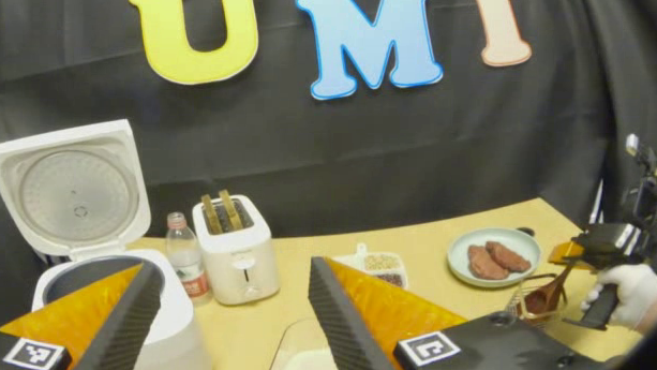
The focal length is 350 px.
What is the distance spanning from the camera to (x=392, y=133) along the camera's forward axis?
0.904 meters

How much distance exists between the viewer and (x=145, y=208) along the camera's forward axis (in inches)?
22.38

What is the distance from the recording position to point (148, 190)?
34.29 inches

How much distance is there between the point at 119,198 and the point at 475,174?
3.079 ft

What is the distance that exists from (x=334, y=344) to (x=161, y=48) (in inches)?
34.46

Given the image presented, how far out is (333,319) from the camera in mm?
124

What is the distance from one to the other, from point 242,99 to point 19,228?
62.6cm

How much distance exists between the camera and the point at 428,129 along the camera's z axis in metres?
0.909

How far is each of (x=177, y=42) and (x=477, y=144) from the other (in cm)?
90.1

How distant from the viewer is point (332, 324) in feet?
0.409

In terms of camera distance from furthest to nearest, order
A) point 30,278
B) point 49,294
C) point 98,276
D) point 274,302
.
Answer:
point 30,278 > point 274,302 > point 98,276 > point 49,294

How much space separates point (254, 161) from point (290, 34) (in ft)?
1.267

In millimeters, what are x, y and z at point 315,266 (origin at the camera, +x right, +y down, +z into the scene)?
(-4, 43, 155)

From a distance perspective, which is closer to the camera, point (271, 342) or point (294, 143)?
point (271, 342)

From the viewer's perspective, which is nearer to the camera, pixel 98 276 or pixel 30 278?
pixel 98 276

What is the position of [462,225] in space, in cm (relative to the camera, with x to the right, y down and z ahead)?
(35.6, 13.5, 85.3)

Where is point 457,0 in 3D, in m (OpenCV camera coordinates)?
(0.402, -0.535, 0.783)

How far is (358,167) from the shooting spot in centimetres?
93.2

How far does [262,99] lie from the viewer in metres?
0.824

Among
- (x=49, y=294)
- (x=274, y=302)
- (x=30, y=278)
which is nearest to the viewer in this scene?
(x=49, y=294)

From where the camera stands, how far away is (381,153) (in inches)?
36.32

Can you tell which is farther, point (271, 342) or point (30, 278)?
point (30, 278)

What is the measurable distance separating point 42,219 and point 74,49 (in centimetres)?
60.3
